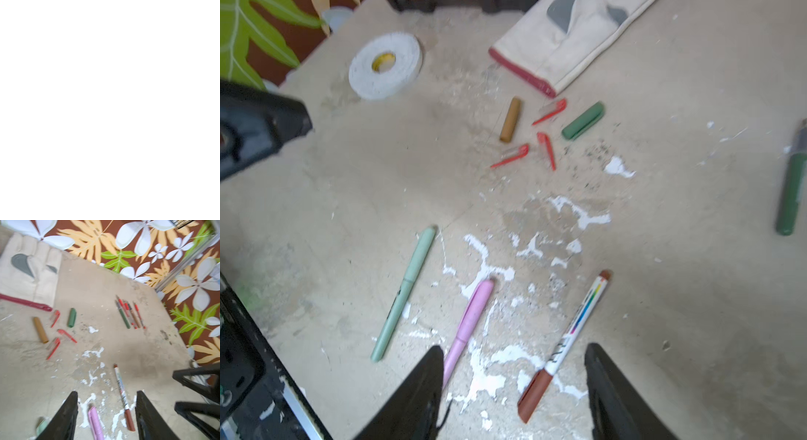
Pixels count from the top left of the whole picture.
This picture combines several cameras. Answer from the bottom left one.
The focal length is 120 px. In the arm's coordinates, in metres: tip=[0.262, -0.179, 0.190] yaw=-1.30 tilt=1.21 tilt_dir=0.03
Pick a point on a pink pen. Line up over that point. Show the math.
Pink pen: at (94, 421)
Where the gripper would land: (51, 418)
Offset right in the image ≈ 0.081 m
Offset up in the image ≈ -0.004 m
Image right, in the arm's axes = (cos(yaw), sin(yaw)) = (cos(-1.30), sin(-1.30)) = (0.267, -0.964)
Image up, in the arm's axes = (-sin(yaw), cos(yaw)) = (0.964, 0.267)
Move = offset right × image right + offset up × image up = 0.081 × (0.267, -0.964) + (-0.004) × (0.964, 0.267) = (0.018, -0.079) m
Target = tip + move = (0.262, -0.179) + (0.018, -0.079) = (0.280, -0.258) m
Length of the move = √(0.018² + (-0.079)²) = 0.081 m
Lined up already (within 0.02 m)? 0.081 ≥ 0.02, so no
